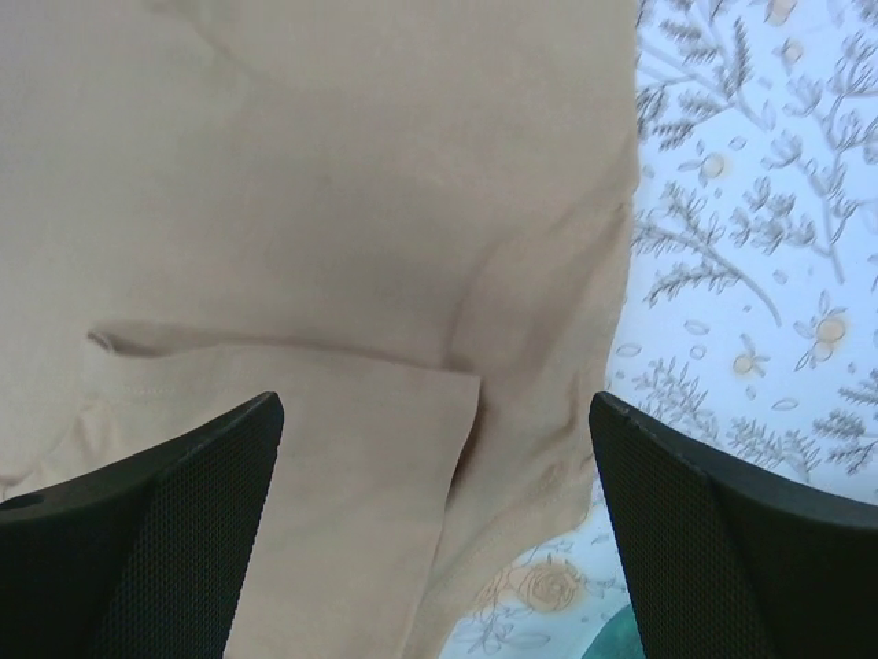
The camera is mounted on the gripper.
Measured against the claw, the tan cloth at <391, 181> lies left.
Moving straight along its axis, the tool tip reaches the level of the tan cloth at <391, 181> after 11 centimetres.
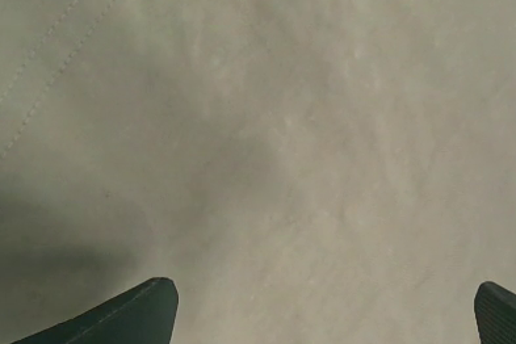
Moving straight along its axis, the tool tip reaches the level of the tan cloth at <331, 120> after 7 centimetres.
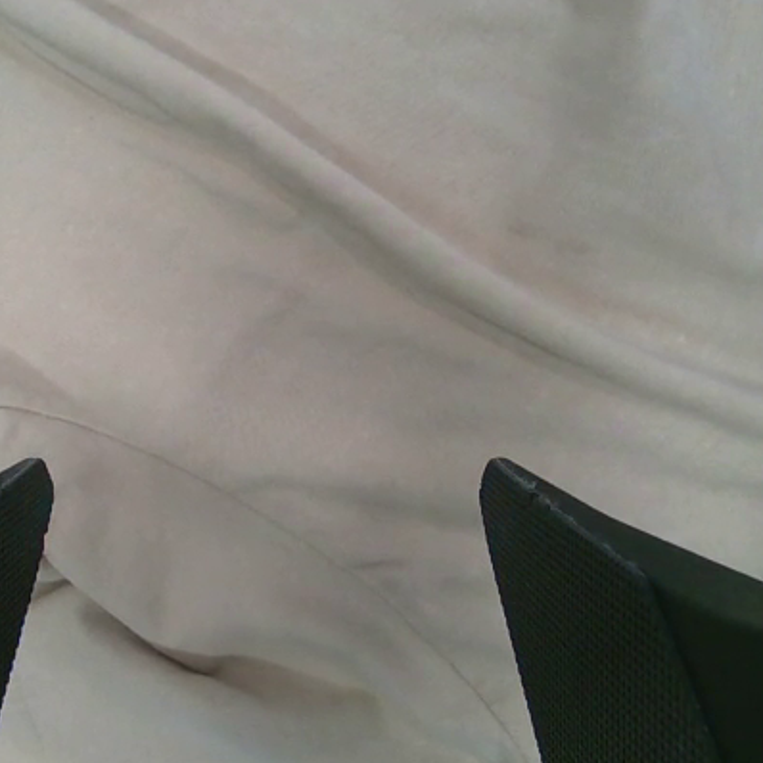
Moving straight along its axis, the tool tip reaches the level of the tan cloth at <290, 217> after 9 centimetres.
